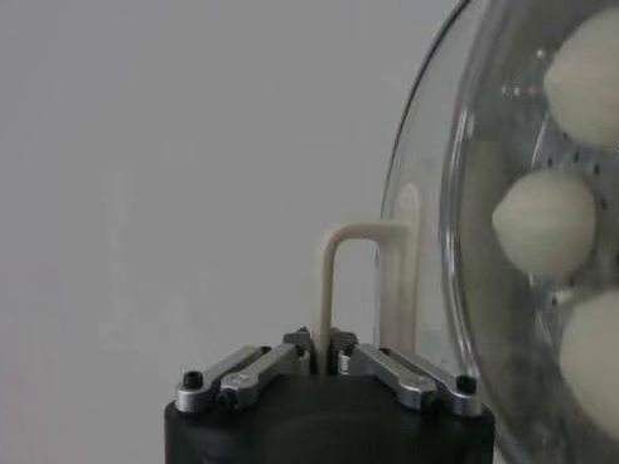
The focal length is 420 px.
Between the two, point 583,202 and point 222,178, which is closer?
point 583,202

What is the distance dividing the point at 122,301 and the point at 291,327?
8.87 inches

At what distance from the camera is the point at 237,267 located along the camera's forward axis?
53.7 centimetres

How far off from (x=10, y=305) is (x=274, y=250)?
36.5 cm

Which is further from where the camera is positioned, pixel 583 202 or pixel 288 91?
pixel 288 91

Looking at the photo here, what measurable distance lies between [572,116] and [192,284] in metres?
0.446

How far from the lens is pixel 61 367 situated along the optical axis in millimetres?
538

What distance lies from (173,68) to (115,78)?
78mm

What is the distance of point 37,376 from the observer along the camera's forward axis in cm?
53.8

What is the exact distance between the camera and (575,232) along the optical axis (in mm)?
264

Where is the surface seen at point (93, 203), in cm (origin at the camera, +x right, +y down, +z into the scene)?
(-28.8, -3.8, 54.6)

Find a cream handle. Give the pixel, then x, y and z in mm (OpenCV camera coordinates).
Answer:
(362, 294), at (67, 80, 533)

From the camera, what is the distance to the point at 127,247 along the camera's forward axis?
0.544 meters

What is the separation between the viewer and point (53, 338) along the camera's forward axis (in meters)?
0.540

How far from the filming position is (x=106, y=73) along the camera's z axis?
1.742 feet

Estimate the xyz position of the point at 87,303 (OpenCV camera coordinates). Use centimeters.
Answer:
(-29.5, 9.4, 54.1)

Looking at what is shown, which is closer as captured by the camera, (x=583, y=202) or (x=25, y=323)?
(x=583, y=202)

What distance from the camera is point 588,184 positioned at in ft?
0.908
